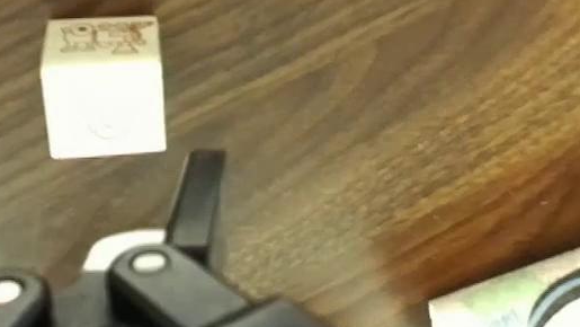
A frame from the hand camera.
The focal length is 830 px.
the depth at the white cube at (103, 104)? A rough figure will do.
22 cm
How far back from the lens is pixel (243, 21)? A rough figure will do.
25 cm
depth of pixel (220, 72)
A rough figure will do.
25 cm
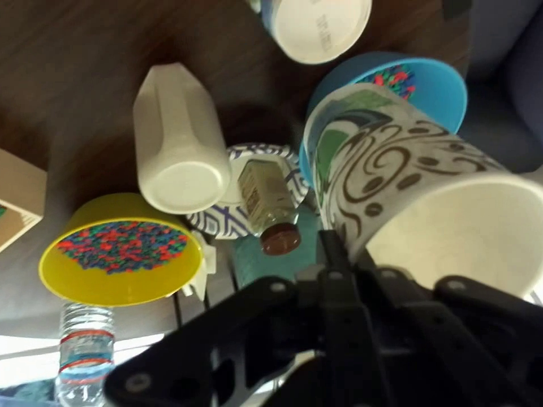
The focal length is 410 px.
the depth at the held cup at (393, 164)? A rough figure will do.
15 cm
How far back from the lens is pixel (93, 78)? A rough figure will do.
36 cm
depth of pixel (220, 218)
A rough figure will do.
50 cm
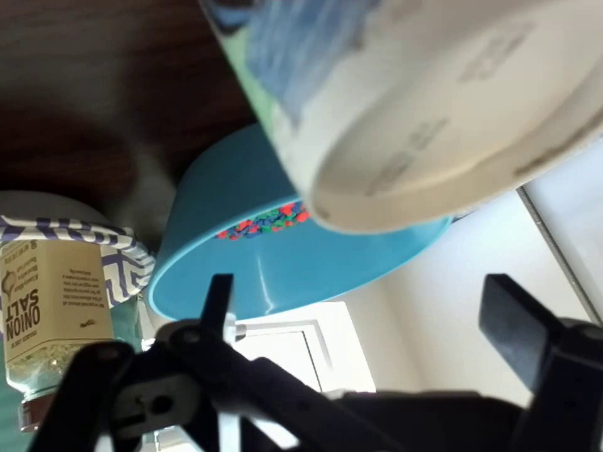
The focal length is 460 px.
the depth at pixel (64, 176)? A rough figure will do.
24 cm
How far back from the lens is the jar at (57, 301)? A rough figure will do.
23 cm
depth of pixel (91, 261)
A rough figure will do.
25 cm
